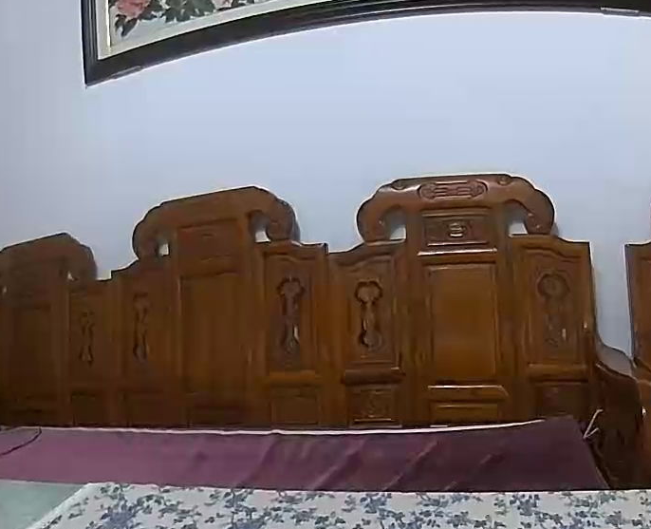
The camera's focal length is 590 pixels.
Operator: What's the extra depth of the point at 13,190 beyond the point at 473,129? Answer in m. Answer in JSON.
Robot: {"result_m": 0.41}
Operator: Is the point at 338,304 set back farther from the camera than the point at 10,250? Answer in JSON.
Robot: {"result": false}
Operator: Which is at a greater distance from the camera, the point at 43,464 or the point at 199,13? Answer in JSON.
Robot: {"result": "point at 199,13"}
Operator: Estimate how far the point at 199,13 lies from the point at 43,464 in the physical scene. Answer in m. Answer in JSON.
Robot: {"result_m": 1.42}
Operator: how far away is the point at 377,103 from the camera in this shot
Answer in m. Answer in JSON.
Robot: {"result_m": 1.61}
Operator: What distance is there between the point at 377,103 and the point at 338,304? Answer in m. Answer in JSON.
Robot: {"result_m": 0.58}
